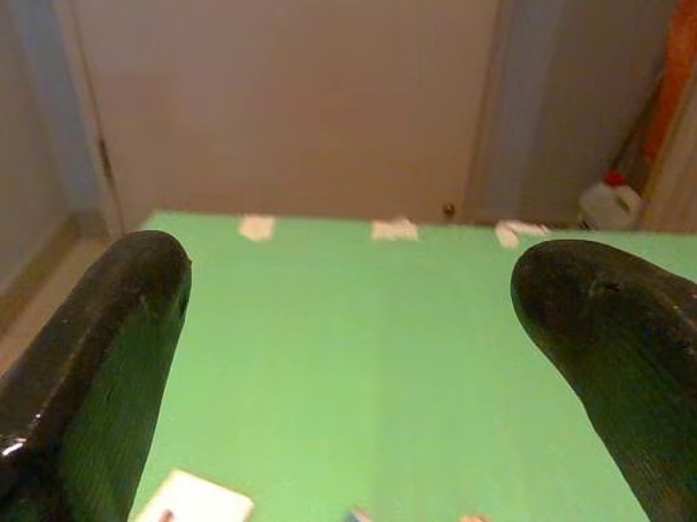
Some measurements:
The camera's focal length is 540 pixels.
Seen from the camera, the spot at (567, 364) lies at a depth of 93mm.
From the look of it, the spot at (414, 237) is 535mm from the camera.
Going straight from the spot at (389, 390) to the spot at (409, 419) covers 27mm.
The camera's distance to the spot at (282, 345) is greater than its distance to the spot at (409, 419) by 53mm.
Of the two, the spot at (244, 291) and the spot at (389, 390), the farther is the spot at (244, 291).
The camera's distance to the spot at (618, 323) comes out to 78mm.
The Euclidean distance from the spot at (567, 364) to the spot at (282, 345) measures 319mm.
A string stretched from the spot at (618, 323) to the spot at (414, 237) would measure 458mm.
